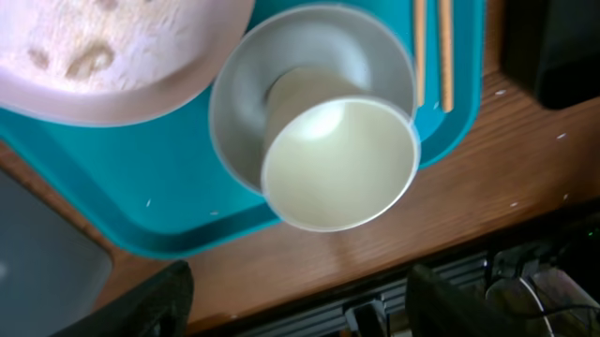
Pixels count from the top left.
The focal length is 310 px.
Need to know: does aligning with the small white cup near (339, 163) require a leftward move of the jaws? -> No
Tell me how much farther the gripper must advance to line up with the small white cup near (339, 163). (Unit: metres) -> Around 0.085 metres
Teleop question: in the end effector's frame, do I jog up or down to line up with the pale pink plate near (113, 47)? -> Up
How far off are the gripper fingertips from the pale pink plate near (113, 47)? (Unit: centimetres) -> Around 16.6 centimetres
